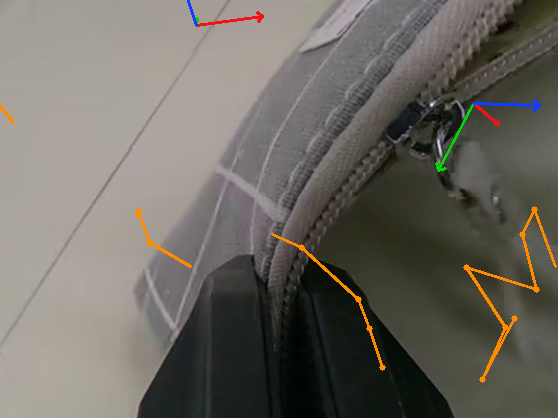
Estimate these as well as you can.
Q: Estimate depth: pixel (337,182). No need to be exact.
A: Roughly 8 centimeters.
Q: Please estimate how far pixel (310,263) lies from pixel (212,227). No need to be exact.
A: Roughly 3 centimeters.
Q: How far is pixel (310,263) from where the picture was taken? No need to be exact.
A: Roughly 8 centimeters.
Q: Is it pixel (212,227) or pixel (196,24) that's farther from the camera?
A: Pixel (196,24).
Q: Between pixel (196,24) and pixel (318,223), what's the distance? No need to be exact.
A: Roughly 22 centimeters.
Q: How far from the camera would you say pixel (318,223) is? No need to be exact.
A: Roughly 8 centimeters.
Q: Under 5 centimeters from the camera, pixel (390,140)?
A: No.
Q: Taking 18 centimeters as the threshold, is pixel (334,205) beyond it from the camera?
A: No.
